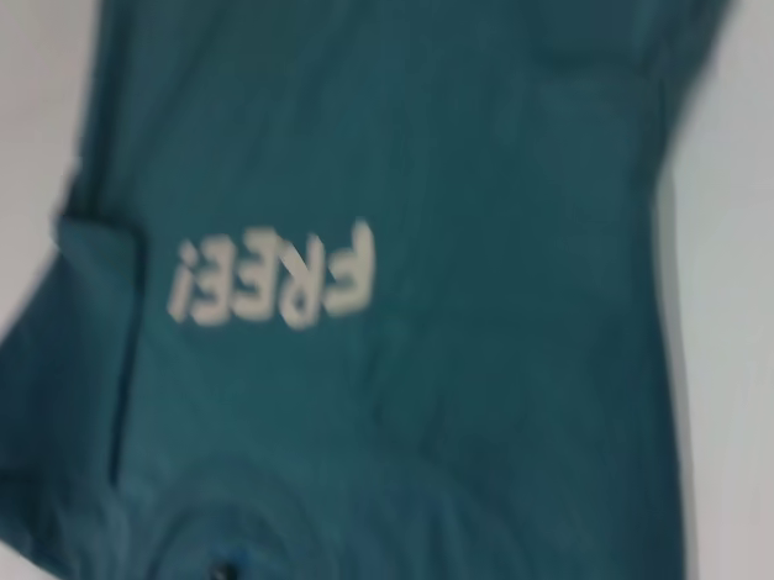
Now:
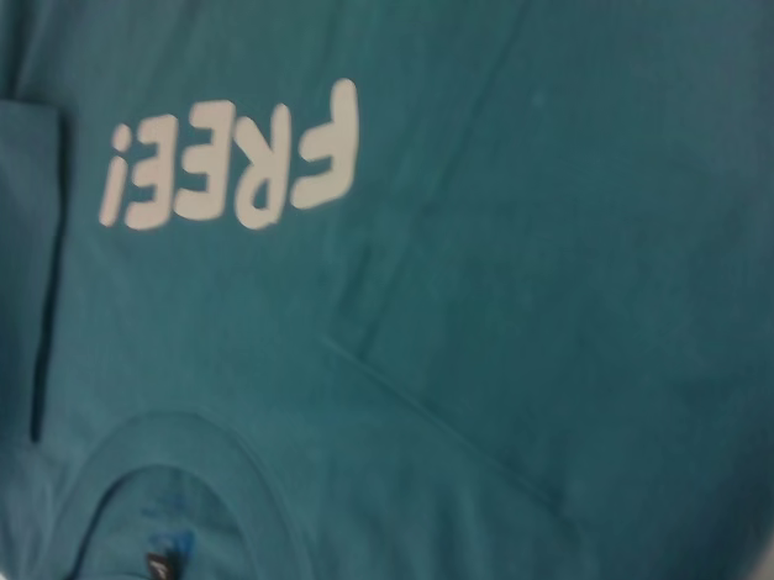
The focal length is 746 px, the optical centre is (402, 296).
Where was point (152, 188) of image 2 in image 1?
[214, 292]
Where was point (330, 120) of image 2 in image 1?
[352, 251]
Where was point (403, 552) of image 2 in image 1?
[402, 555]
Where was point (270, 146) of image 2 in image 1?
[307, 266]
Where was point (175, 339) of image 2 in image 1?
[232, 407]
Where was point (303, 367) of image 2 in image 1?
[331, 427]
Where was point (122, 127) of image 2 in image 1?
[188, 243]
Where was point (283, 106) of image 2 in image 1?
[316, 236]
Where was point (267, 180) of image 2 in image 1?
[305, 293]
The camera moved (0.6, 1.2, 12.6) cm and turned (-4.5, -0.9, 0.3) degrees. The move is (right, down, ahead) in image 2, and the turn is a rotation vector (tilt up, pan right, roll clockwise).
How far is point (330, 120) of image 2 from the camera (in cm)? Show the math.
Same point in image 1: (352, 251)
Lens distortion: small
With the camera's turn undone = (352, 251) rotated by (4.5, 0.9, -0.3) degrees = (363, 192)
Shift in y = 192 - 120 = 72 px
Pixels from centre = 192 - 296 = -104 px
Depth = (focal length · move down - pixels from centre · move ahead) / shift = (746 · 1.2 - (-104) · 12.6) / 72 = (895.2 - (-1310.4)) / 72 = 2205.6 / 72 = 30.6 cm
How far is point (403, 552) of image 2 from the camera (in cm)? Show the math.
Same point in image 1: (402, 555)
Lens distortion: small
With the camera's turn undone = (402, 555) rotated by (4.5, 0.9, -0.3) degrees = (415, 491)
Shift in y = 491 - 552 = -61 px
Pixels from centre = 491 - 296 = 195 px
Depth = (focal length · move down - pixels from centre · move ahead) / shift = (746 · 1.2 - 195 · 12.6) / (-61) = (895.2 - 2457) / (-61) = -1561.8 / (-61) = 25.6 cm
